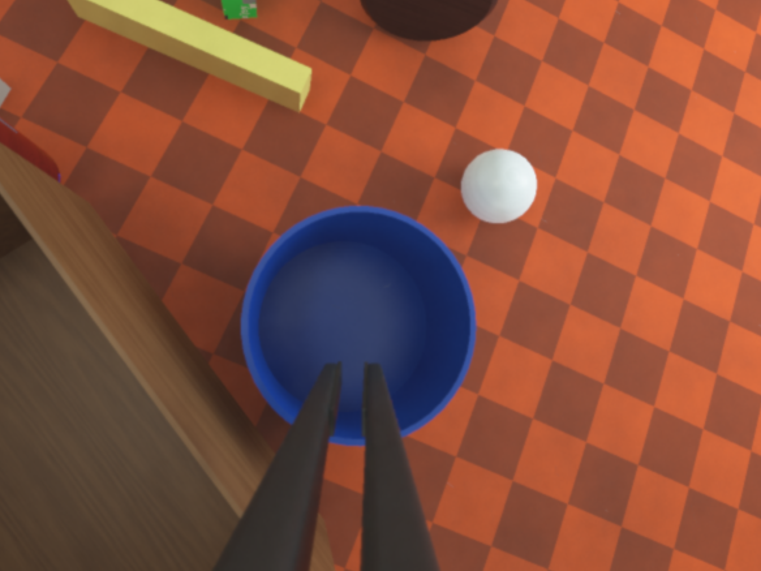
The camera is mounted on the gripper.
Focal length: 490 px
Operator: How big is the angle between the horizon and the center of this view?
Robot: about 78°
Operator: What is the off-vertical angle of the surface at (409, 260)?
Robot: about 1°
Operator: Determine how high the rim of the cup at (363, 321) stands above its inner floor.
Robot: about 61 millimeters
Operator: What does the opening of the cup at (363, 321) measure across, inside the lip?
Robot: about 90 millimeters
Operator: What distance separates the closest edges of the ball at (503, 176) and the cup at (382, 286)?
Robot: about 44 millimeters
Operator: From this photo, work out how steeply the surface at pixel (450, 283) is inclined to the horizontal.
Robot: about 89°
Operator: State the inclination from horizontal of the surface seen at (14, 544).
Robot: about 0°
